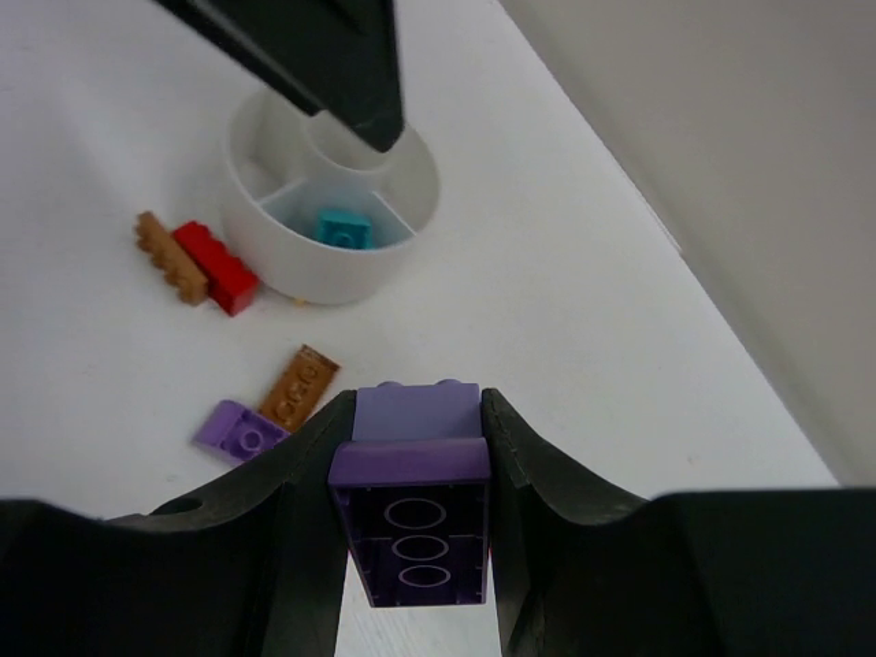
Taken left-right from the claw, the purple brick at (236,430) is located 12.1 cm left.
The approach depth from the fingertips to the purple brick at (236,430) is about 8.8 cm.
